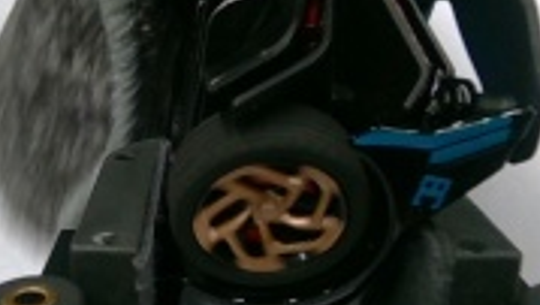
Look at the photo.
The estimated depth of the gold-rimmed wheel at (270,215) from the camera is 7.8cm.
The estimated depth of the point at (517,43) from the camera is 7.8cm.
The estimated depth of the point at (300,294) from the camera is 8.2cm.
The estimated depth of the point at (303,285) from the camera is 8.2cm.
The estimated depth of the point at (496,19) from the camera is 8.0cm.
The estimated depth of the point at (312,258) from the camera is 8.0cm.
